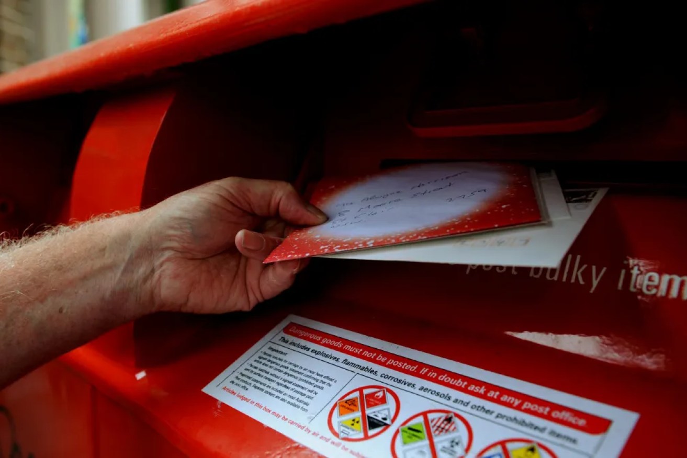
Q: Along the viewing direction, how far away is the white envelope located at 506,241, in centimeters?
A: 28.5 centimeters
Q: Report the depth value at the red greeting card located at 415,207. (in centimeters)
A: 34.7 centimeters
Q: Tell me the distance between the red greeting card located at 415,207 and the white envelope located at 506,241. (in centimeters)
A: 7.5 centimeters
